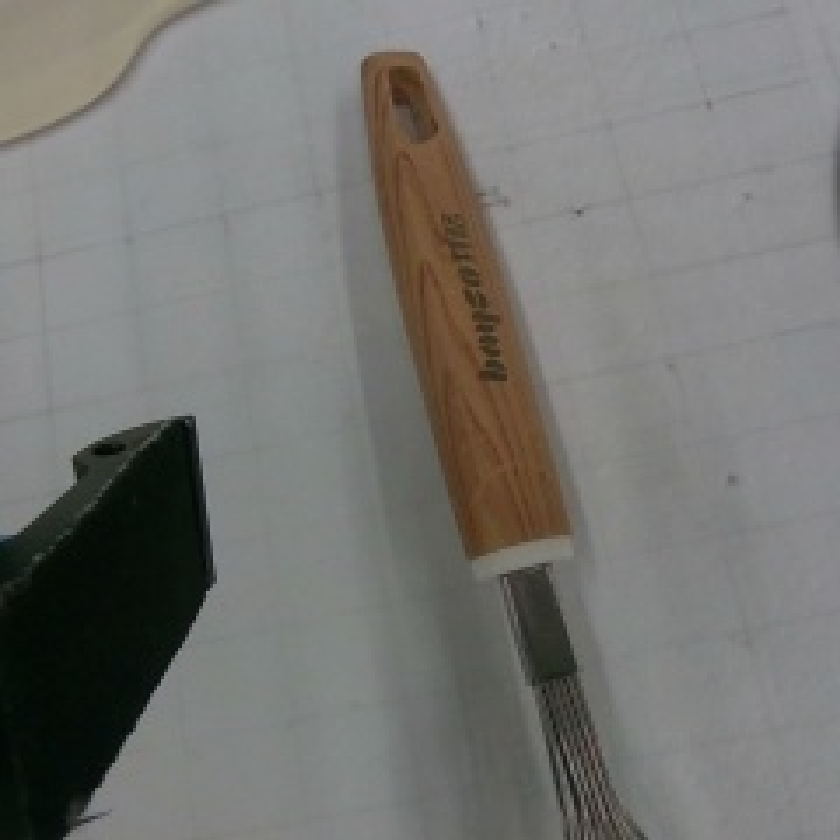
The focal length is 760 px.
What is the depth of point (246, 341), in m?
0.176
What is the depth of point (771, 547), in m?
0.156
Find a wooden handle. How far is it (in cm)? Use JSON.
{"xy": [463, 330], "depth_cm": 14.9}
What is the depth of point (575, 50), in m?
0.184
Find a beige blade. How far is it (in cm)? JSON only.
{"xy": [22, 64], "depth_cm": 19.7}
